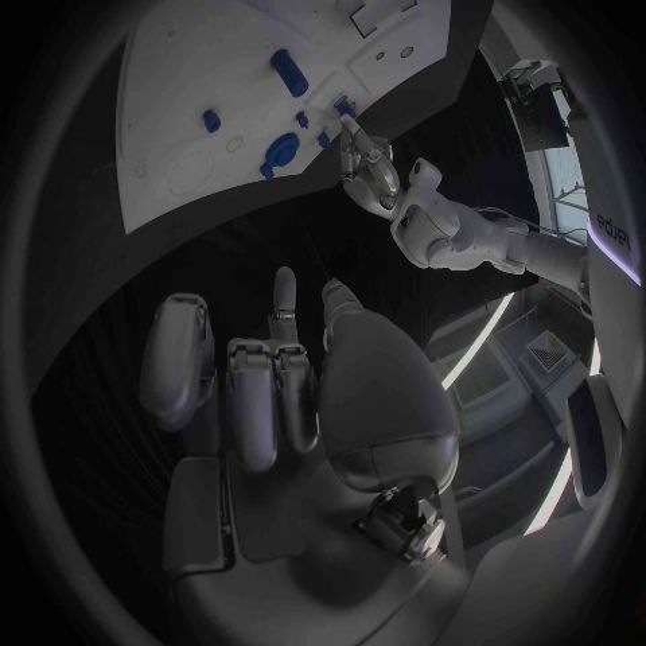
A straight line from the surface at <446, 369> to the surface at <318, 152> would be 2631 millimetres long.
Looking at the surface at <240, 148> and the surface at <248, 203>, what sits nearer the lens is the surface at <240, 148>.
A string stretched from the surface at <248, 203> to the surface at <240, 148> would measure 188 millimetres.
